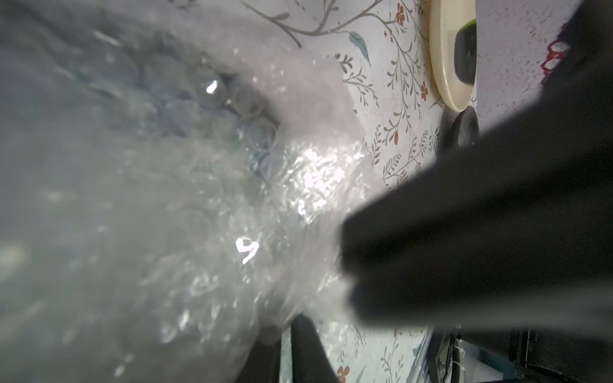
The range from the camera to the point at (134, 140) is 6.5 cm.
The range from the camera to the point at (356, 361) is 15.8 cm.
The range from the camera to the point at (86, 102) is 5.8 cm.
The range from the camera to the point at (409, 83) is 19.6 cm.
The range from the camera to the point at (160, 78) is 6.8 cm.
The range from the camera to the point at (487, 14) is 36.9 cm.
